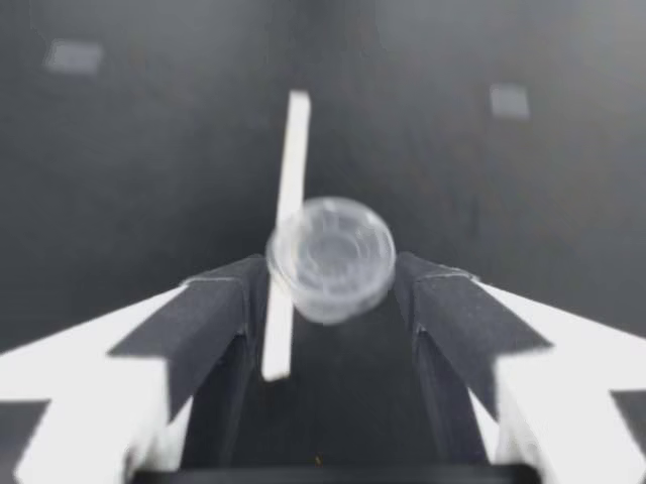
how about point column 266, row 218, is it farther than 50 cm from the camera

no

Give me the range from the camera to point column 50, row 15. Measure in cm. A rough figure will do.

Maybe 32 cm.

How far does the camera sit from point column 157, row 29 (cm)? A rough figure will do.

That's 32 cm.

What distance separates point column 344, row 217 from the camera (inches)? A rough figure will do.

9 in or so.

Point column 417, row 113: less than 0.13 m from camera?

no

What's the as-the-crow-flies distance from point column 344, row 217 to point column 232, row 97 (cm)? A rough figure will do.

That's roughly 11 cm.

